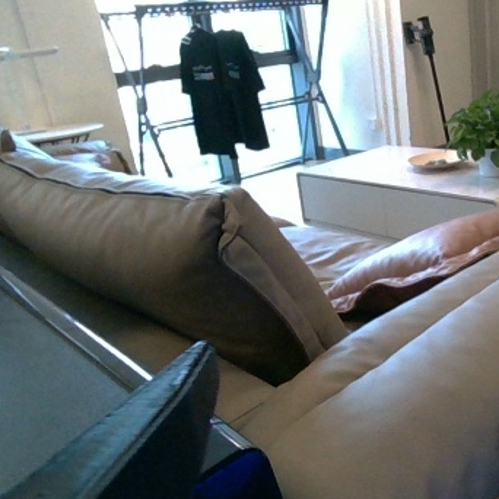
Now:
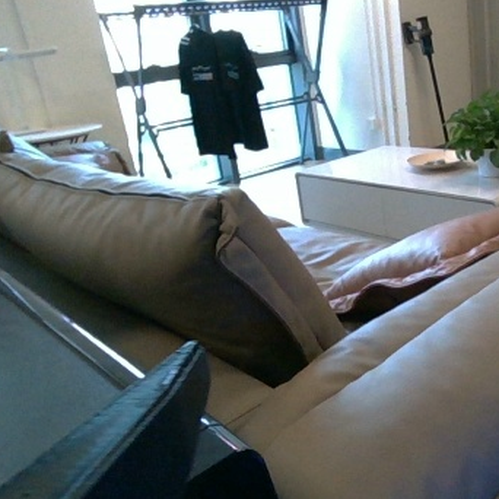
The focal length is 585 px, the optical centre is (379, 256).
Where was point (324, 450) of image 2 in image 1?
[327, 448]
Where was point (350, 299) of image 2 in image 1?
[352, 299]
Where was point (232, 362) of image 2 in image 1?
[234, 361]
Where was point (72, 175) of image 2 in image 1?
[74, 175]
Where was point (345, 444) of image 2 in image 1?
[347, 443]
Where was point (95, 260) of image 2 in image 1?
[97, 259]
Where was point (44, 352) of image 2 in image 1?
[47, 350]
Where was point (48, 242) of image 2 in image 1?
[50, 241]
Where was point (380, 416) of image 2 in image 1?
[382, 415]
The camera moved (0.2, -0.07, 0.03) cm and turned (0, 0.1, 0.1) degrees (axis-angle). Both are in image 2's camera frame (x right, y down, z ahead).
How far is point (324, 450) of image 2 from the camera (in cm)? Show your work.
Match in image 1: (327, 448)
Lens distortion: small
With the camera's turn undone = (327, 448) rotated by (0, -0.1, -0.1) degrees = (326, 448)
Disparity in x = 326 - 324 = 2 px, too small to triangulate
Depth ≈ 47.5 cm
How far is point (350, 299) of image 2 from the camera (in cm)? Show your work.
Match in image 1: (352, 299)
Lens distortion: small
With the camera's turn undone = (352, 299) rotated by (0, -0.1, -0.1) degrees = (351, 299)
Disparity in x = 351 - 350 = 1 px, too small to triangulate
Depth ≈ 115.0 cm
